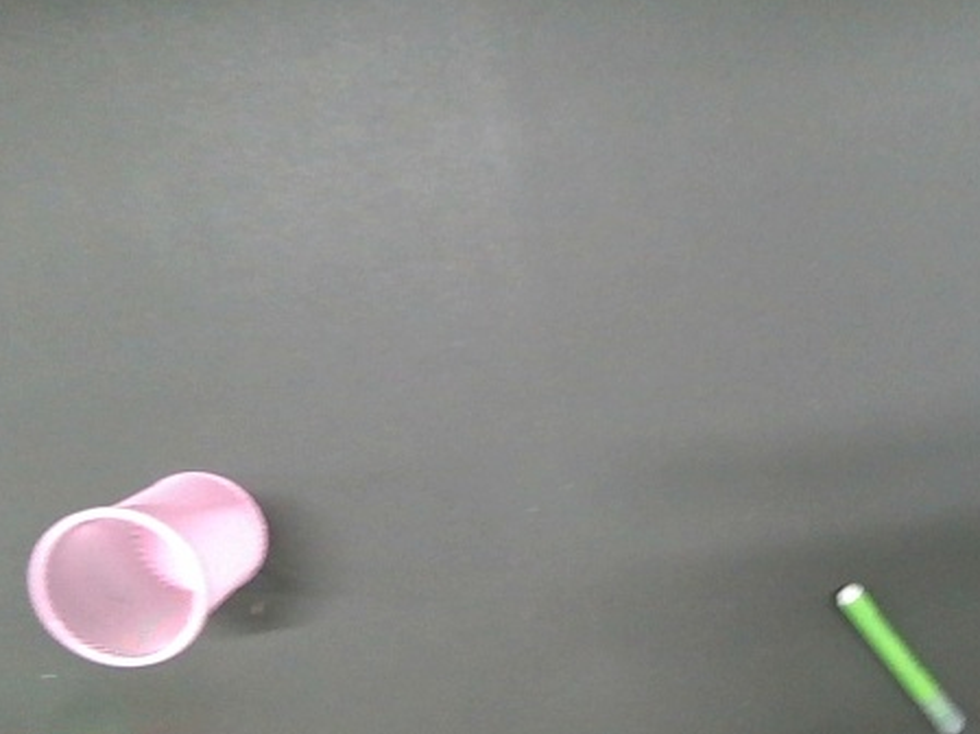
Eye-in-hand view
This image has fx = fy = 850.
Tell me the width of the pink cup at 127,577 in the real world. Just about 8.6 centimeters.
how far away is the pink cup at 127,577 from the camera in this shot It's roughly 51.6 centimeters from the lens.
